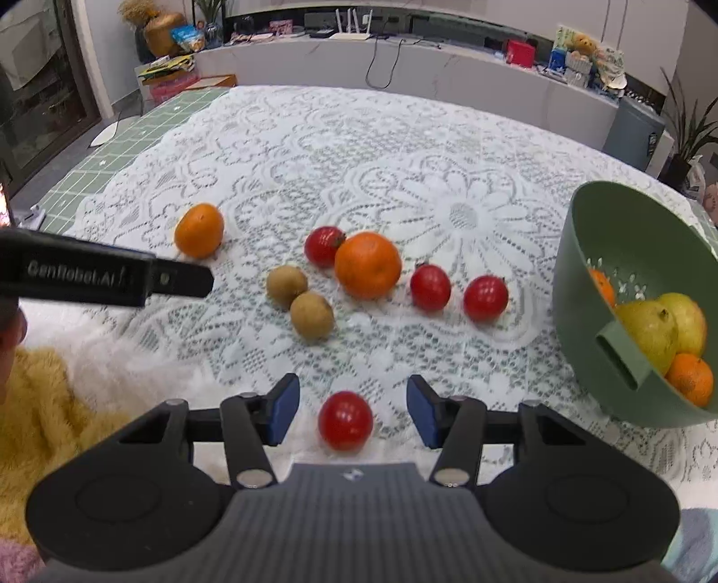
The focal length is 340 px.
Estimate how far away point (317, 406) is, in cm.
18.9
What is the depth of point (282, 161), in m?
0.349
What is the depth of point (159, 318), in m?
0.226
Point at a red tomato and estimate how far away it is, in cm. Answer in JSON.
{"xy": [346, 419], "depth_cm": 16.0}
